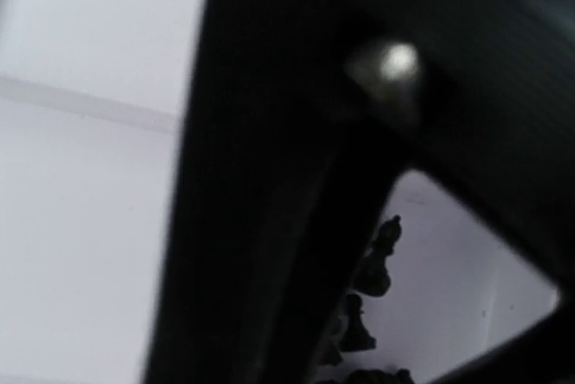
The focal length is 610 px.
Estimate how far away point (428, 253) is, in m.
0.275
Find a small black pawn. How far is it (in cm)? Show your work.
Position in the image: (358, 339)
Opposite edges: (358, 295), (358, 351)
Size in the image = 351 - 295 = 56 px
Real size ~ 2.4 cm
Depth = focal length * real size / size in the image = 610 * 2.4 / 56 = 26.1 cm
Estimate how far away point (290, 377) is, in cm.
9.8
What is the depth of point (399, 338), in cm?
27.0
